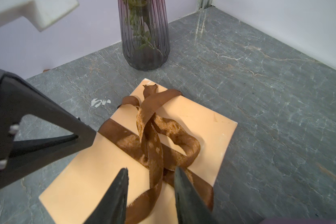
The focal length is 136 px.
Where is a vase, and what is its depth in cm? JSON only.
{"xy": [144, 34], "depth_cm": 23.4}
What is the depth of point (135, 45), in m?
0.26
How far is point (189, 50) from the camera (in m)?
0.33
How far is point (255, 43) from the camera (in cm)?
32.1
